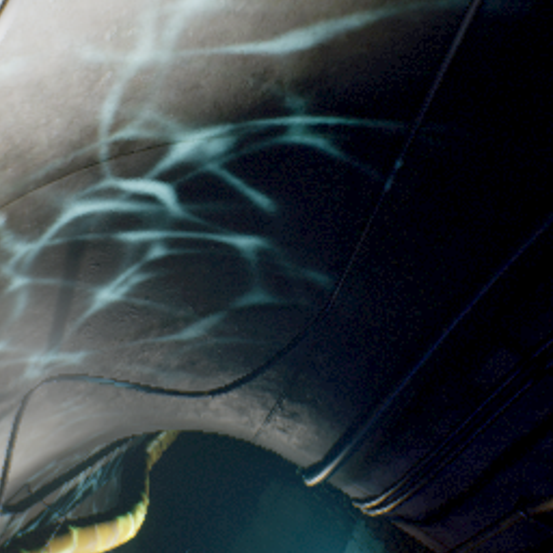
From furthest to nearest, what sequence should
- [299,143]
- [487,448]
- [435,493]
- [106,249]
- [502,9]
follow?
[435,493] → [487,448] → [106,249] → [299,143] → [502,9]

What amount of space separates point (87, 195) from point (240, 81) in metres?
0.99

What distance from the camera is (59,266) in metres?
3.77

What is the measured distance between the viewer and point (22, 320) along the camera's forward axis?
399cm

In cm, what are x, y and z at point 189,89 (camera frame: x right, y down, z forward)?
(-39, -84, 299)

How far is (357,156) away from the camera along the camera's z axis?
3608mm

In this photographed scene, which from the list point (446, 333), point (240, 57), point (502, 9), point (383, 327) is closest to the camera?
point (502, 9)

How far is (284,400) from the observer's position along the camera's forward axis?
17.9ft

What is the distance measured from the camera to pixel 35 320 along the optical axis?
4.07 metres

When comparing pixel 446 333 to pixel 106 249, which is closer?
pixel 106 249

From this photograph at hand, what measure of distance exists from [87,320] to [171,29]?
233 centimetres

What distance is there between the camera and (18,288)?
3.69 m

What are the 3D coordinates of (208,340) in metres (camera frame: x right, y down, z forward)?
(-0.49, 0.43, 4.97)

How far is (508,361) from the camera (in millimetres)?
4390

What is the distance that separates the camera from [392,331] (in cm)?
463

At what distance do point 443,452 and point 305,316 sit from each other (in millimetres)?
1434

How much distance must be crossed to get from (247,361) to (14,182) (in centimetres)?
258

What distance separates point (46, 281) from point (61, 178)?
838 millimetres

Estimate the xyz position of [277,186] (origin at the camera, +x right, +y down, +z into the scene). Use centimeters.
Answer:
(0, -51, 379)

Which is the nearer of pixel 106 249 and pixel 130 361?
pixel 106 249

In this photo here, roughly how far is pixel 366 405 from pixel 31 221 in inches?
113

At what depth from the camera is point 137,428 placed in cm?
654

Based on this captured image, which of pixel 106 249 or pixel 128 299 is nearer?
pixel 106 249
